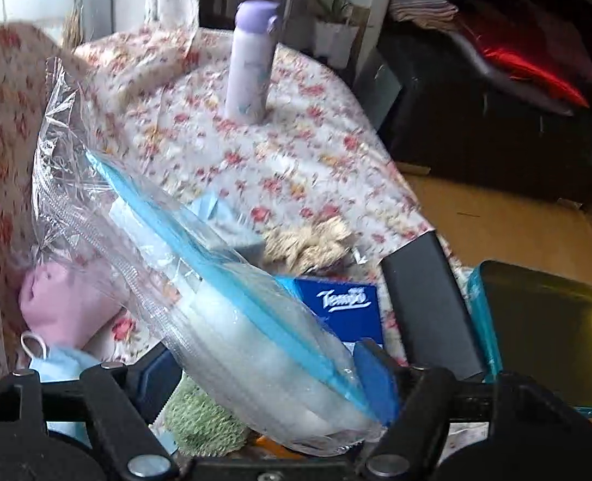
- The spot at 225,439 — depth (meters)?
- approximately 0.235 m
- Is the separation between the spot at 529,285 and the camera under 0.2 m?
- no
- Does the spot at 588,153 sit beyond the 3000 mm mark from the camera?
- no
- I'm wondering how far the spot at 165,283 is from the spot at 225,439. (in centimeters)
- approximately 15.8 cm
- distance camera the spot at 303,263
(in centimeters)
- approximately 40.1 cm
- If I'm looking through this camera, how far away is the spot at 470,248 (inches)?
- approximately 42.7 in
